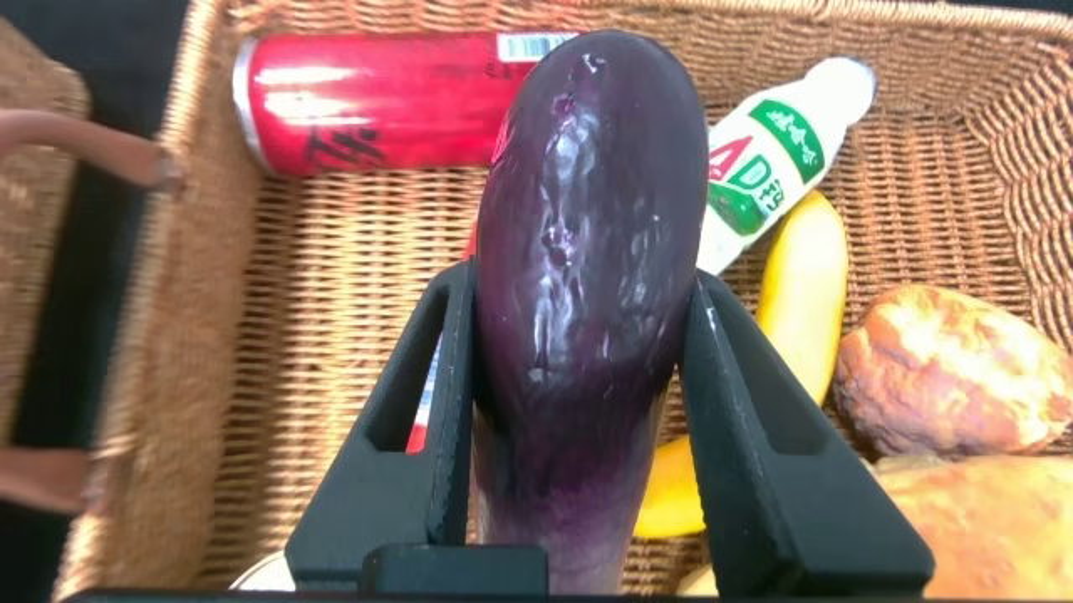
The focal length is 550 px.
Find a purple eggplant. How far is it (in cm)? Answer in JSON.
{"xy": [597, 178], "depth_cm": 9.1}
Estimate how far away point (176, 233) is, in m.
0.191
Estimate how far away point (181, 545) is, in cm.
19.3
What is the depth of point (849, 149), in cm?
28.5
